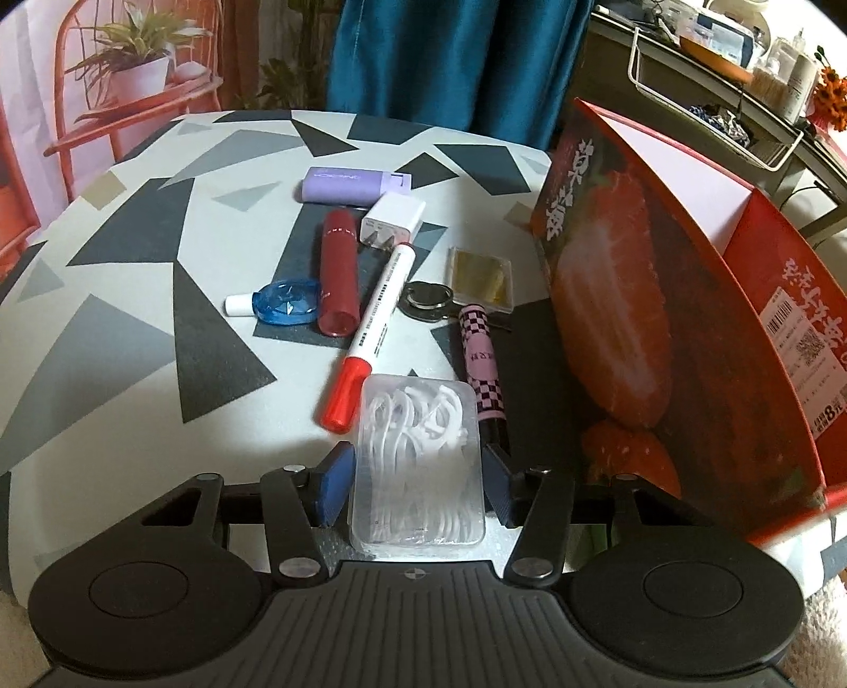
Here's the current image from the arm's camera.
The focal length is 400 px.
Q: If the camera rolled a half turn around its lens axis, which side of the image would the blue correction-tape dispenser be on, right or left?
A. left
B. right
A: B
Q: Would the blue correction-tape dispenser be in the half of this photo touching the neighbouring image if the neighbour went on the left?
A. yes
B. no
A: A
